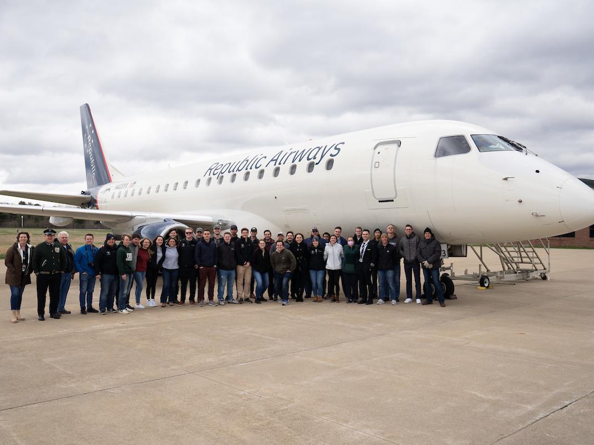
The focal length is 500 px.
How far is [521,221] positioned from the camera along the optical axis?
878 centimetres

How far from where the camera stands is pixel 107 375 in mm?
5123

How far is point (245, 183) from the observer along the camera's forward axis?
13.7 metres

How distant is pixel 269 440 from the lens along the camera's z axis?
3.54 m

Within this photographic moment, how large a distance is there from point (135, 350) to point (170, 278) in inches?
163

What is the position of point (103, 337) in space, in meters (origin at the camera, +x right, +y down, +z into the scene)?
(-2.76, 1.64, 7.01)

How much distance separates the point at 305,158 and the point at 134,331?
6305 mm

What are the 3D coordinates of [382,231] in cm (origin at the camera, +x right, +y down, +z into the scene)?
(186, 20, 1082)

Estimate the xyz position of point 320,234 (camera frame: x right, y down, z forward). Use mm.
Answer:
(602, 302, 12505)

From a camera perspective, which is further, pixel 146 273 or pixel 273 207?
pixel 273 207

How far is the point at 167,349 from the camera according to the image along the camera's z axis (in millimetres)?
6316

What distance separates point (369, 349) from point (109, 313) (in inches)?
213

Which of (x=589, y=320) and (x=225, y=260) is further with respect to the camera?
(x=225, y=260)

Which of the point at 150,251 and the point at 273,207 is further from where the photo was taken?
the point at 273,207

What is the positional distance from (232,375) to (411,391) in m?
1.80

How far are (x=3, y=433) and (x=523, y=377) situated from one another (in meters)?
4.64

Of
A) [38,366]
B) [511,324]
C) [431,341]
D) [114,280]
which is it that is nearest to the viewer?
[38,366]

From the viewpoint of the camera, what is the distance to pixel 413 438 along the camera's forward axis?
356 centimetres

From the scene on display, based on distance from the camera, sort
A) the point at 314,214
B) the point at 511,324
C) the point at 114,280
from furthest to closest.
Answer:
the point at 314,214, the point at 114,280, the point at 511,324

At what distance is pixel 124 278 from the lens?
9296mm

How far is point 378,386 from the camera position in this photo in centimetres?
474

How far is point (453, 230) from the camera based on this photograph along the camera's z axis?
382 inches

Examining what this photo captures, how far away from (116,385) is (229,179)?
10.2 m
